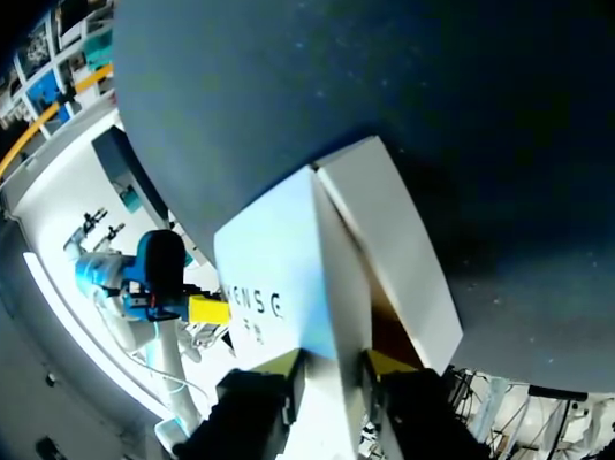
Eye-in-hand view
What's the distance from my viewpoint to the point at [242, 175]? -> 20.6 cm
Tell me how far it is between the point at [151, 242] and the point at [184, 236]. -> 264.3 cm
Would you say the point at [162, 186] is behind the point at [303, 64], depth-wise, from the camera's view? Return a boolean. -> True
